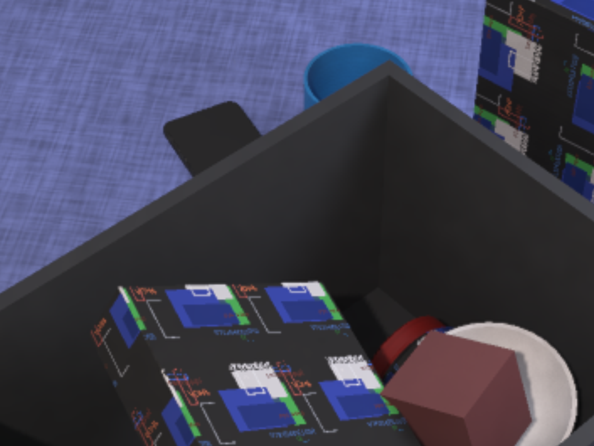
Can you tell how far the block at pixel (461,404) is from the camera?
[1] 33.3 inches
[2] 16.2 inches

[1] 33.3 inches

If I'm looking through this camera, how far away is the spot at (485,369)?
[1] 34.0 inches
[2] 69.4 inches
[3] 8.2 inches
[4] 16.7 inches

[1] 34.0 inches

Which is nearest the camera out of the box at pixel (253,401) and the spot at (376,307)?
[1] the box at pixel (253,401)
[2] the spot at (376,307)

[1] the box at pixel (253,401)

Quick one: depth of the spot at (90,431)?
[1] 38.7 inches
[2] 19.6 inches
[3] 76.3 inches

[1] 38.7 inches

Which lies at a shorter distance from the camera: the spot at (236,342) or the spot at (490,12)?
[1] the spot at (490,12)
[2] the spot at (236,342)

[2] the spot at (236,342)

